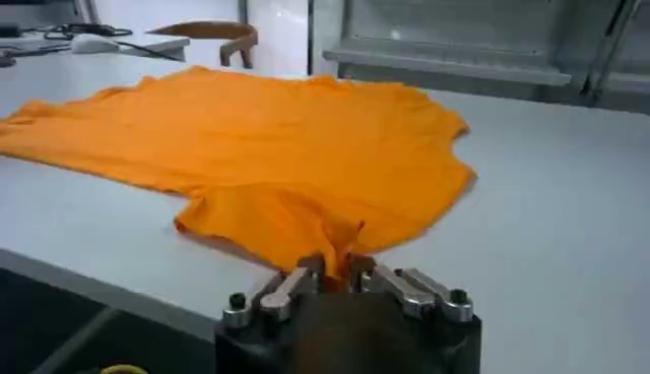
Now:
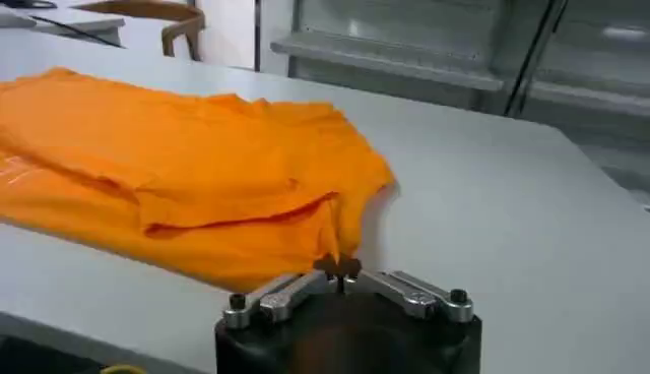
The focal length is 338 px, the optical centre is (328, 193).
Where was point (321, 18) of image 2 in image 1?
[370, 26]
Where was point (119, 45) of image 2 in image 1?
[185, 61]
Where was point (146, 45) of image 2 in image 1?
[206, 61]
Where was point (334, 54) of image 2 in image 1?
[386, 59]
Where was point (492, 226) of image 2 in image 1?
[603, 217]
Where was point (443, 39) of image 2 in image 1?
[499, 36]
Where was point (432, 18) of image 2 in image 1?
[486, 16]
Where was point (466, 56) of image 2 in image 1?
[525, 53]
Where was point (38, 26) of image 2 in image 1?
[121, 50]
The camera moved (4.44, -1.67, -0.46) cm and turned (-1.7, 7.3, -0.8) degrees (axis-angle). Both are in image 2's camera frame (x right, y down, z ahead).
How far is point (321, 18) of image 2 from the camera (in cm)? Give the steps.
In image 1: (370, 26)
Lens distortion: small
With the camera's turn undone = (370, 26) rotated by (1.7, -7.3, 0.8) degrees = (329, 15)
Shift in x = 329 − 321 = 8 px, too small to triangulate
Depth ≈ 158.4 cm
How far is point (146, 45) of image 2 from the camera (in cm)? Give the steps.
In image 1: (206, 61)
Lens distortion: small
With the camera's turn undone = (206, 61) rotated by (1.7, -7.3, 0.8) degrees = (155, 39)
Shift in x = 155 − 146 = 9 px, too small to triangulate
Depth ≈ 201.8 cm
